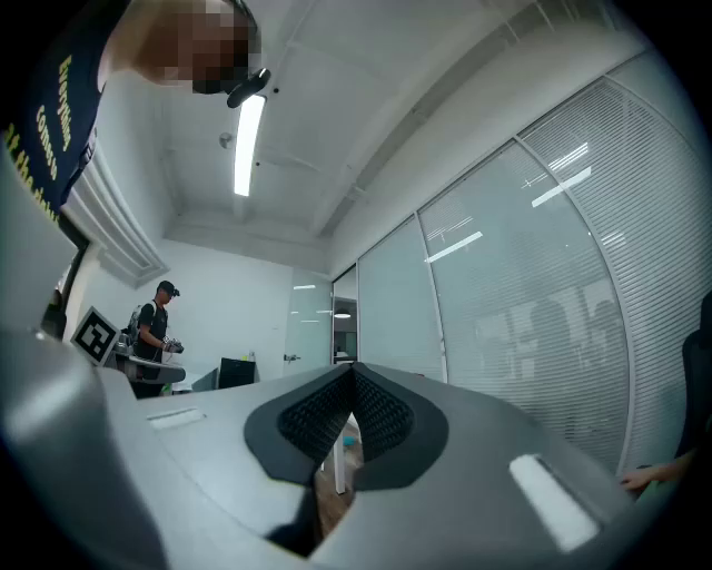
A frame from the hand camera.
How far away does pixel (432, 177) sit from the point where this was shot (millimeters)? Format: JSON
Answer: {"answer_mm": 1414}
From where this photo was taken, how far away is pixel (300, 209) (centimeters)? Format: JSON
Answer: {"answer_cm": 278}
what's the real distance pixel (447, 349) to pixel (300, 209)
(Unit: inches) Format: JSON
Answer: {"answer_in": 117}
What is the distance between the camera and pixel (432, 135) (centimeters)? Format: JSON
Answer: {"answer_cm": 144}
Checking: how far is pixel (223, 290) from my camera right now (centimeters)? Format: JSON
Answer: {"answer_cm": 208}
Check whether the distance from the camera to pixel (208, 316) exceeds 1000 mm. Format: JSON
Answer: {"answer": true}
